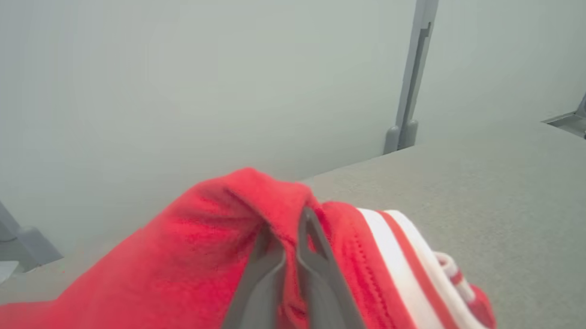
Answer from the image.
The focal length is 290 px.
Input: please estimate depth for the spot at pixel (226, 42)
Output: 59.4 centimetres
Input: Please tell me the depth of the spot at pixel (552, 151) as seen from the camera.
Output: 49.1 centimetres
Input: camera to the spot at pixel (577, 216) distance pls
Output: 35.7 centimetres
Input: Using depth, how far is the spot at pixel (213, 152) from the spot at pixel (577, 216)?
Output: 65.9 centimetres
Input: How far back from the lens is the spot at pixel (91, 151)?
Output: 59.7 centimetres
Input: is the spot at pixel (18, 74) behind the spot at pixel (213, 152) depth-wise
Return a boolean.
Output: false
